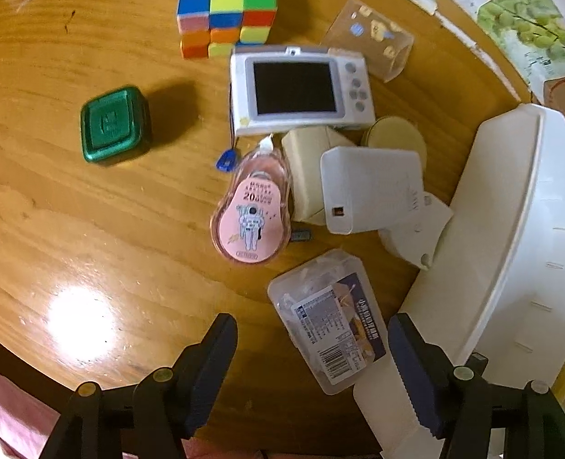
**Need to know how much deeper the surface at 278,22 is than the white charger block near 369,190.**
0.031 metres.

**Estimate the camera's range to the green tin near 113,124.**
0.119 metres.

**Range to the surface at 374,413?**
0.159 metres.

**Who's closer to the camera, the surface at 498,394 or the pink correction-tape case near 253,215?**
The surface at 498,394.

